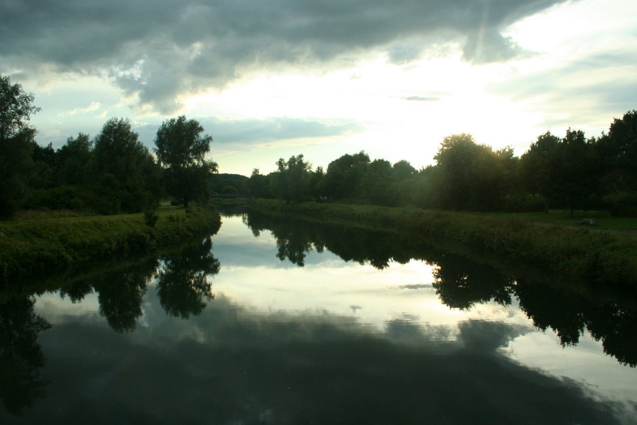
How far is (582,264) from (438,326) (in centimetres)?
821

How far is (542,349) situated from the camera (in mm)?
9461

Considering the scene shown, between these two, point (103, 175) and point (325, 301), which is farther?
point (103, 175)

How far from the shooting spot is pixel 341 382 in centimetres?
747

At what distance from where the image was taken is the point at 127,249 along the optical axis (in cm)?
2433

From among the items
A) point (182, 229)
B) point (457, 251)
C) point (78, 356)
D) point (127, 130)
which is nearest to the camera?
point (78, 356)

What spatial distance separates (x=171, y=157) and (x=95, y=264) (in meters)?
34.0

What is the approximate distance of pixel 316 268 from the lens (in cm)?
2073

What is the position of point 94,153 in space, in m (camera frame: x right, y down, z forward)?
(-22.50, -5.93, 46.88)

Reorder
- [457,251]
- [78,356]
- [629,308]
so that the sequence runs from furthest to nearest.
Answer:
[457,251] > [629,308] > [78,356]

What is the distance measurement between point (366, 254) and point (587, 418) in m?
18.9

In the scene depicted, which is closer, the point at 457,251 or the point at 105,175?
the point at 457,251

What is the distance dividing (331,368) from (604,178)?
32712 mm

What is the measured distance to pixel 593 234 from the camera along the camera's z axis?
708 inches

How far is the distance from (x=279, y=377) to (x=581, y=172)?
96.0ft

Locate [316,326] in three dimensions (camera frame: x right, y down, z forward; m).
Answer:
(-0.04, 2.65, 10.84)

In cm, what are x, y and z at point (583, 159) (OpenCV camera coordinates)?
(1721, -344, 3038)

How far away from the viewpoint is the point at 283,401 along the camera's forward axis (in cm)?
677

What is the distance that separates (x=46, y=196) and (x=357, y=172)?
168 ft

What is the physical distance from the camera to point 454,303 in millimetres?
13469

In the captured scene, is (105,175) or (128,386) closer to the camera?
(128,386)

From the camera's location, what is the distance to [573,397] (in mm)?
7078

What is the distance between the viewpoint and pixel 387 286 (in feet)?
53.2
